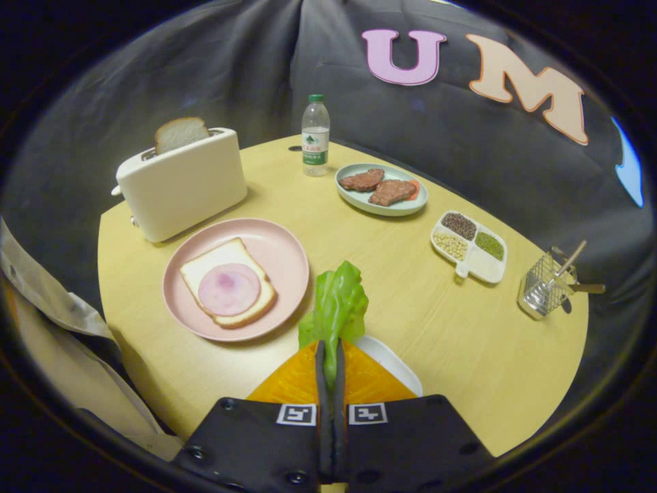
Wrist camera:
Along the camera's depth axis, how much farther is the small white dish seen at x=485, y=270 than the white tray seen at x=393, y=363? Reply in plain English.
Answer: The camera's distance to the small white dish seen at x=485, y=270 is greater than its distance to the white tray seen at x=393, y=363 by 100 millimetres.
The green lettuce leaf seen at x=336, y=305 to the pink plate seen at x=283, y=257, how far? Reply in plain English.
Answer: The straight-line distance between the green lettuce leaf seen at x=336, y=305 and the pink plate seen at x=283, y=257 is 191 millimetres.
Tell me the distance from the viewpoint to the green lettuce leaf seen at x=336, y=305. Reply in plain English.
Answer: The green lettuce leaf seen at x=336, y=305 appears at a camera distance of 146 millimetres.
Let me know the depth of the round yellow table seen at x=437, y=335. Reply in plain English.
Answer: The estimated depth of the round yellow table seen at x=437, y=335 from the camera is 258 millimetres.
